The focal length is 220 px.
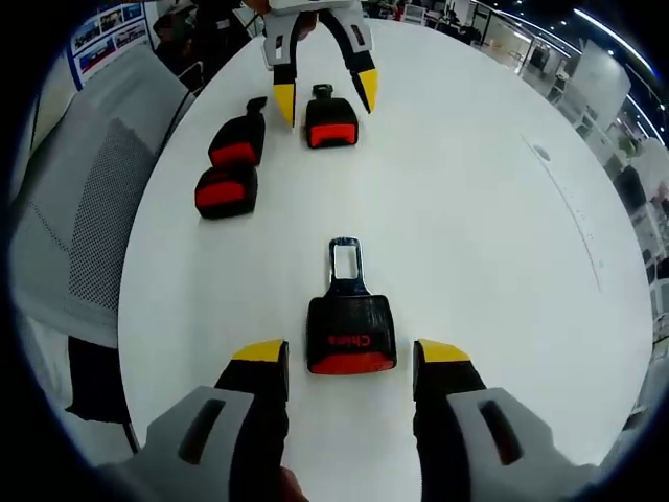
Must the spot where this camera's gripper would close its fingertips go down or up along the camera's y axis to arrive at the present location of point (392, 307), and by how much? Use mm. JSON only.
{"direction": "up", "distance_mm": 23}

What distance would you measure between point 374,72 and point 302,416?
0.314 meters

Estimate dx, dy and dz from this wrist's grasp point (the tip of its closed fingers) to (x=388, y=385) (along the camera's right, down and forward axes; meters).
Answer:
(0.028, 0.027, 0.002)

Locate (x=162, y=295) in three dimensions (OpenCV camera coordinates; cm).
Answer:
(-15.5, 3.7, 14.6)

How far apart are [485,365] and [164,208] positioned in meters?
0.337

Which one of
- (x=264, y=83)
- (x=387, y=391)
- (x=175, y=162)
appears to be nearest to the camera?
(x=387, y=391)

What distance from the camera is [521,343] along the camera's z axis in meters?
0.134

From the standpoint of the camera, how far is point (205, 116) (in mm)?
258

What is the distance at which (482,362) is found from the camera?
131 mm

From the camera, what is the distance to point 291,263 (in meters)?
0.163

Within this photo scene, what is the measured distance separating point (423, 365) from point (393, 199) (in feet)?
0.476

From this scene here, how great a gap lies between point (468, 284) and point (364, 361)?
0.354 feet

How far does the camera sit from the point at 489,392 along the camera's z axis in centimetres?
5.4

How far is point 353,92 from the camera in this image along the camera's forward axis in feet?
0.916

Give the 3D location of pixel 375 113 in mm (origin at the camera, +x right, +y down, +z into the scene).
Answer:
(47, -185, 253)

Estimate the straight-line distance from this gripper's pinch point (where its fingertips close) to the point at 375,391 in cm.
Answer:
3.6

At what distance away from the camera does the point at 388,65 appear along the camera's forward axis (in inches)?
13.57

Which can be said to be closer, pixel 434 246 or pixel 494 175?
pixel 434 246

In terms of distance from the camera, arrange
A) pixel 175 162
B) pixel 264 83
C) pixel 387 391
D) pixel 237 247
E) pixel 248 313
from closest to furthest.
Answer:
pixel 387 391
pixel 248 313
pixel 237 247
pixel 175 162
pixel 264 83

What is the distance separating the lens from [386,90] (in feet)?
0.947

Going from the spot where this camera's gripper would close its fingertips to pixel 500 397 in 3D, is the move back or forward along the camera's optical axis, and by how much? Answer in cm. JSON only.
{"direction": "back", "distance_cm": 7.5}

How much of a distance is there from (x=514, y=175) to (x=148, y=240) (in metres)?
0.450

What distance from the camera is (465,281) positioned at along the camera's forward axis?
0.159 m

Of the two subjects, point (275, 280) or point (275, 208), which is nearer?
point (275, 280)

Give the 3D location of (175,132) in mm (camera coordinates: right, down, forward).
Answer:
(-268, -195, 246)

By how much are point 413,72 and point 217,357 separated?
1.824 feet
